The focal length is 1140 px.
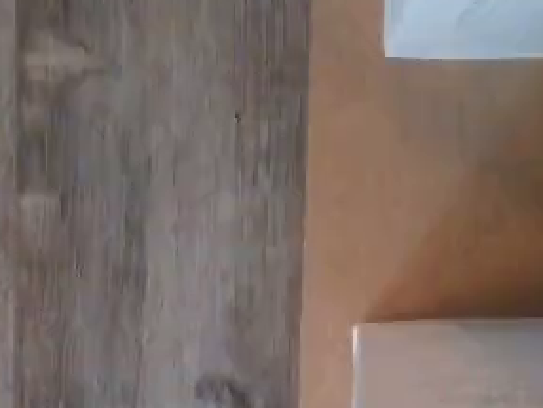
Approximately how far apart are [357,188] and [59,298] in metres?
0.12

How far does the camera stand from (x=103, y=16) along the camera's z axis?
365mm

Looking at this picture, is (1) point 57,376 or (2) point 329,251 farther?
(1) point 57,376

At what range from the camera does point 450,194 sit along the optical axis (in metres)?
0.29

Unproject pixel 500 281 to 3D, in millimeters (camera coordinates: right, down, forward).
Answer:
(59, 20, 291)

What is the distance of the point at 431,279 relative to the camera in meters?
0.29

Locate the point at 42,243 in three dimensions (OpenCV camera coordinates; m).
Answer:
(-0.072, 0.013, 0.366)

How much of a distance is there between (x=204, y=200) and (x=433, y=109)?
9.9 centimetres

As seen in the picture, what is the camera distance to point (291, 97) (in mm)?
363

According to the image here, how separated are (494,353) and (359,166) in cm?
9.0

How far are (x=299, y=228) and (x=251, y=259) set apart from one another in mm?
18

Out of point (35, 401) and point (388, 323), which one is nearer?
point (388, 323)

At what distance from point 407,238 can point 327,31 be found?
0.06 metres

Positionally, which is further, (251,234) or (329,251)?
(251,234)

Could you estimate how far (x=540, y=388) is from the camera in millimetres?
169

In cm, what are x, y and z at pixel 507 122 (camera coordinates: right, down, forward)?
(6.1, -2.1, 29.1)

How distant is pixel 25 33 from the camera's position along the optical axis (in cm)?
36.5

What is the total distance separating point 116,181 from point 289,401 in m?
0.09

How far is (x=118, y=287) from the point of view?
0.37 meters

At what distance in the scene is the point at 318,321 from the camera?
294 millimetres

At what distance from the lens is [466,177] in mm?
291
